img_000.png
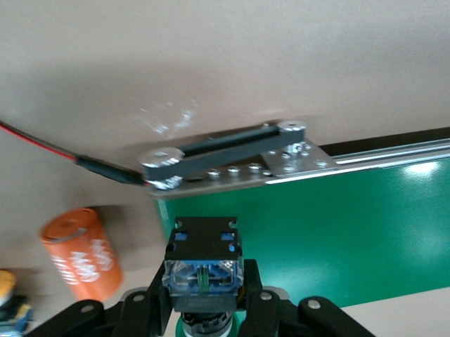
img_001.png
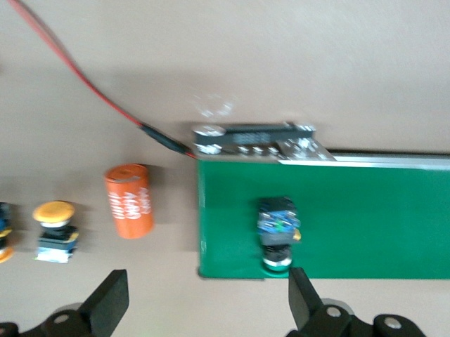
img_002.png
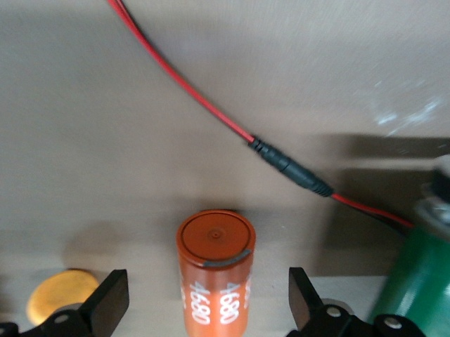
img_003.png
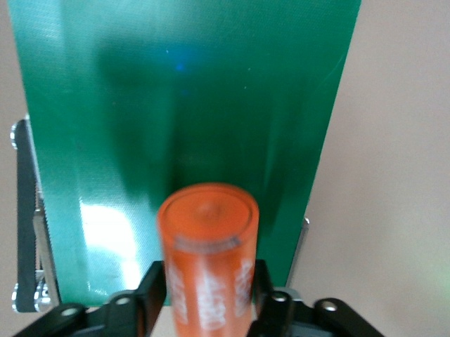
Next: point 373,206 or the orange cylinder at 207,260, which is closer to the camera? the orange cylinder at 207,260
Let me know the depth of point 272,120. 0.141 meters
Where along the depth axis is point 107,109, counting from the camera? 0.131 meters
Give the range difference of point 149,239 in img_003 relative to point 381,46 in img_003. -0.039 meters
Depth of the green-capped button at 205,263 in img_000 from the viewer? 0.118 meters
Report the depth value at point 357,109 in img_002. 0.146 meters
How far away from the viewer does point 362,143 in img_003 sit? 0.233 meters
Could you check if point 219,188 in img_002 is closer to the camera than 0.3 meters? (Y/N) Y
